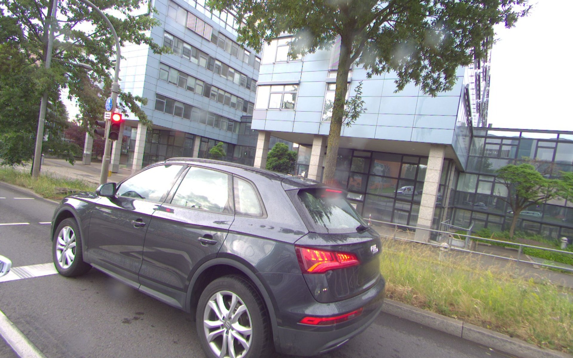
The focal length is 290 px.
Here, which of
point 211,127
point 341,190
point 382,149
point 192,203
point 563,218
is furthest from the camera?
point 211,127

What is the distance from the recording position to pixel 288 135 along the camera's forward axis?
75.4 ft

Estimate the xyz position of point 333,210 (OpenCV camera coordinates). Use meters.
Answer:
(0.51, 0.25, 3.31)

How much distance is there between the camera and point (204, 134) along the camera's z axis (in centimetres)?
3918

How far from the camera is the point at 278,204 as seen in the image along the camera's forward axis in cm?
242

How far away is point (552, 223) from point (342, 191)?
30.6m

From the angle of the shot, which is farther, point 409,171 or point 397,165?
point 409,171

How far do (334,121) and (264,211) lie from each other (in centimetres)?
423

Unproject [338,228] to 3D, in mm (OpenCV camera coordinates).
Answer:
(528, 419, 3076)

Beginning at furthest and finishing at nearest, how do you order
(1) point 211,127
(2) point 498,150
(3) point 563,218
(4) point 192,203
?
(1) point 211,127 > (2) point 498,150 > (3) point 563,218 > (4) point 192,203

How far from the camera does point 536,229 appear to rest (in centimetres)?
2964

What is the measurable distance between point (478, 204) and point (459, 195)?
1.74m

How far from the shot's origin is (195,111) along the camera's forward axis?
123ft

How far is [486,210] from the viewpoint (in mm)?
27078

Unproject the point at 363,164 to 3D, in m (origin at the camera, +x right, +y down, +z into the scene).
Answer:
(7.30, -2.11, 28.24)

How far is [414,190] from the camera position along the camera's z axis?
22117 mm

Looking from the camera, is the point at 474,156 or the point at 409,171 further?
the point at 474,156

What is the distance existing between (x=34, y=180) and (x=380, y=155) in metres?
21.3

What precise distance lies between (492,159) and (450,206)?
7250 mm

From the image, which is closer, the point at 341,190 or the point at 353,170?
the point at 341,190

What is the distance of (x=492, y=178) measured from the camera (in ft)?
88.7

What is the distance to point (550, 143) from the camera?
2532 centimetres

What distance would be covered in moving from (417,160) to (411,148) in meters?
6.44
